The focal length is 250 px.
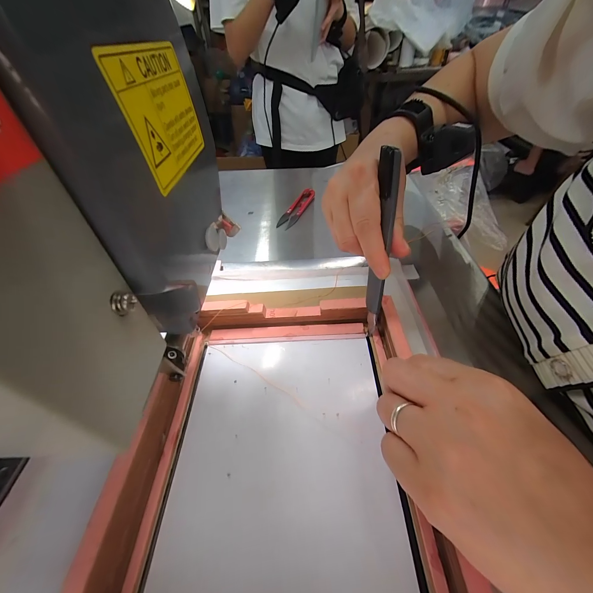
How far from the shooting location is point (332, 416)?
0.192 metres

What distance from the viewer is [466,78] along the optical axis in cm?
26.5

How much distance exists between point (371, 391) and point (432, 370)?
0.065m

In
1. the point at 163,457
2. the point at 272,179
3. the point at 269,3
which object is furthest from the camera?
the point at 269,3

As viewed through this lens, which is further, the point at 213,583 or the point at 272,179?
the point at 272,179

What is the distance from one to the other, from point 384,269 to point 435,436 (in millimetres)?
114

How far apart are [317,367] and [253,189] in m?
0.384

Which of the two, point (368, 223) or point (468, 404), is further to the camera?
point (368, 223)

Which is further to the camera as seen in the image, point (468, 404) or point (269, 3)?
point (269, 3)

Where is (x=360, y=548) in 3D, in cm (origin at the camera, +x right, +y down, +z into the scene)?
(3.8, 14.8, 14.9)

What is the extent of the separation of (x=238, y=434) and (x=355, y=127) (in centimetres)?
208.4

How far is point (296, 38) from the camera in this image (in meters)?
0.753

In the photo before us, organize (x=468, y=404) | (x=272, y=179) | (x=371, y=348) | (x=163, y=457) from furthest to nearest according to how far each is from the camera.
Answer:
(x=272, y=179) → (x=371, y=348) → (x=163, y=457) → (x=468, y=404)

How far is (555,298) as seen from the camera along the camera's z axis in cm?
17.5

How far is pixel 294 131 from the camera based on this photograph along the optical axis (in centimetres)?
94.5

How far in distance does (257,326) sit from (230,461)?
0.113 m

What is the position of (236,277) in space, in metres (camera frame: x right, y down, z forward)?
(-0.071, -0.023, 0.302)

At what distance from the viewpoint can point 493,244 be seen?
2.440ft

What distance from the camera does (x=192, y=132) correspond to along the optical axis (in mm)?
119

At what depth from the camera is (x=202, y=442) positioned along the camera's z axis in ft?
0.608

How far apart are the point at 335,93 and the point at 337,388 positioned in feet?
3.347

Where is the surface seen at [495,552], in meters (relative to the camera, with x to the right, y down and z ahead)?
(0.078, 0.100, 0.100)

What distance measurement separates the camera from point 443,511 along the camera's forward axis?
108mm
